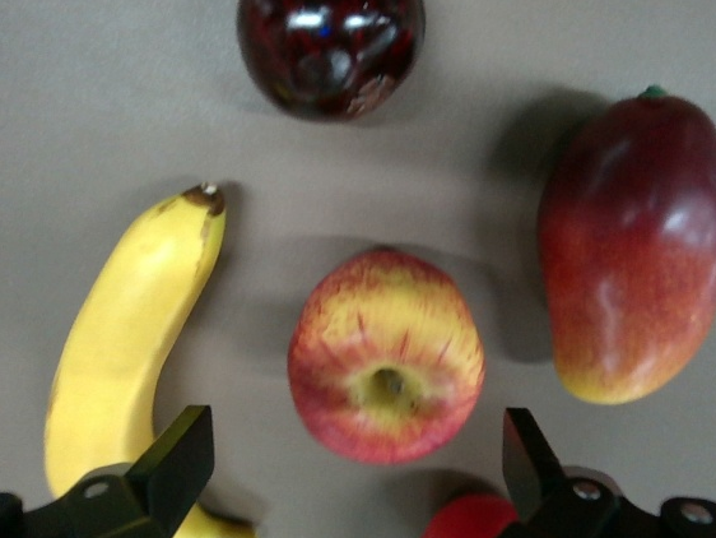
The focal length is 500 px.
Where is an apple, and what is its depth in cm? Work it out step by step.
Position in the image: (386, 351)
Edges: (297, 323), (478, 396)
Apparent size = √((478 − 297)² + (396 − 323)²) = 195 px
Real size ≈ 6.9 cm
Distance = focal length × real size ÷ apparent size = 500 × 6.9 ÷ 195 = 17.7 cm
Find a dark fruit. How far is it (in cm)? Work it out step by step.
Position in the image: (329, 7)
Edges: (237, 28), (423, 28)
Apparent size = 423 − 237 = 186 px
Real size ≈ 5.8 cm
Distance = focal length × real size ÷ apparent size = 500 × 5.8 ÷ 186 = 15.6 cm
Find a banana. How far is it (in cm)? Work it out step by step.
Position in the image: (150, 281)
Edges: (76, 320), (168, 352)
Apparent size = √((168 − 76)² + (352 − 320)²) = 97 px
Real size ≈ 3.6 cm
Distance = focal length × real size ÷ apparent size = 500 × 3.6 ÷ 97 = 18.6 cm
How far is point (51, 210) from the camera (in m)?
0.208
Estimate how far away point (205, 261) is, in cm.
18.9
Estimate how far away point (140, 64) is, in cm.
19.3
